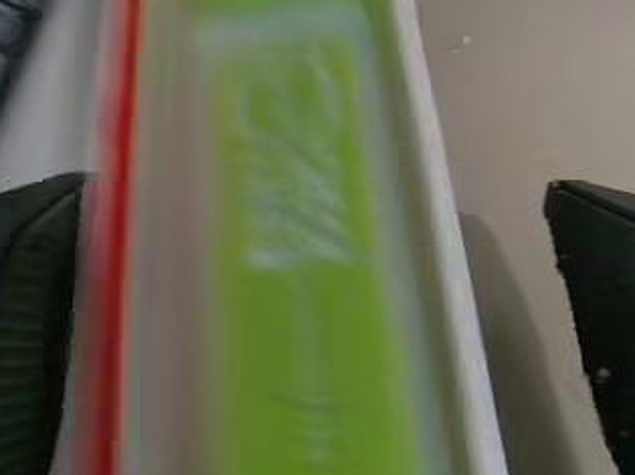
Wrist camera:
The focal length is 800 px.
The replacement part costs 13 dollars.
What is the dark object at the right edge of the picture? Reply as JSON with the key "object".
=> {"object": "gripper finger"}
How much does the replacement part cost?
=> The replacement part costs 13 dollars.
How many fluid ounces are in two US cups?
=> 16 fluid ounces
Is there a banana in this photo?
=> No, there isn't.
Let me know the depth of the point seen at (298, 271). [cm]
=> 9 centimeters
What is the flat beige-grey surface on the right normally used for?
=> It is normally used for setting things down or working on.
